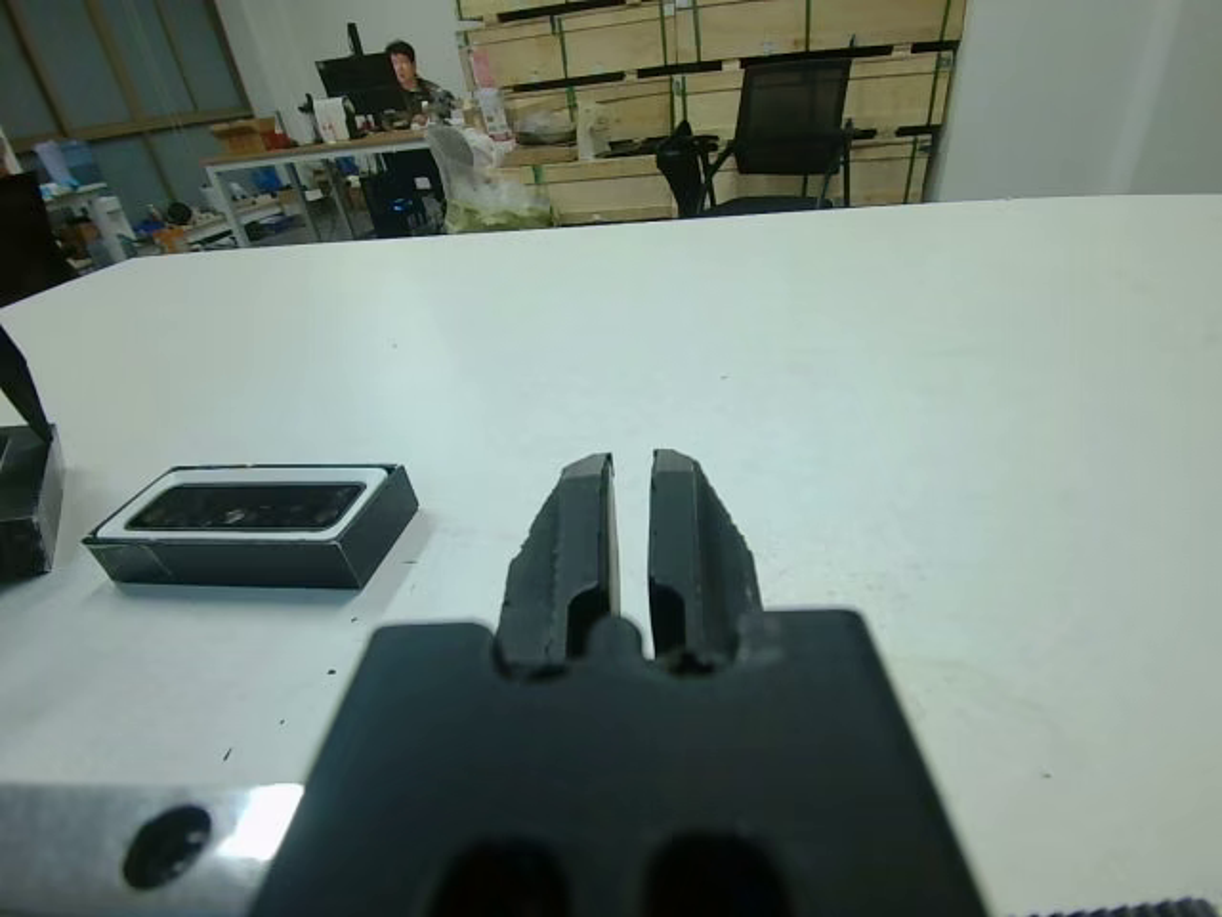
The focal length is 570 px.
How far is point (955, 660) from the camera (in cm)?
16.6
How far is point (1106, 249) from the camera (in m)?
0.433
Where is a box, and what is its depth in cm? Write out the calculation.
Pixel: (337, 554)
Opposite edges: (98, 526), (405, 526)
Apparent size = 405 - 98 = 307 px
Physical size ~ 11.7 cm
Depth = focal length * physical size / apparent size = 570 * 11.7 / 307 = 21.7 cm
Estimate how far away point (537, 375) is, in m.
0.347
